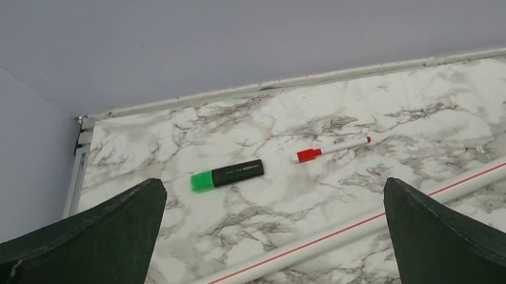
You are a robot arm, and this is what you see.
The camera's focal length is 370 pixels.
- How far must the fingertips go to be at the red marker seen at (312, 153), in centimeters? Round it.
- 38 cm.
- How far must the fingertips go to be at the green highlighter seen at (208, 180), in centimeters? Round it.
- 40 cm.
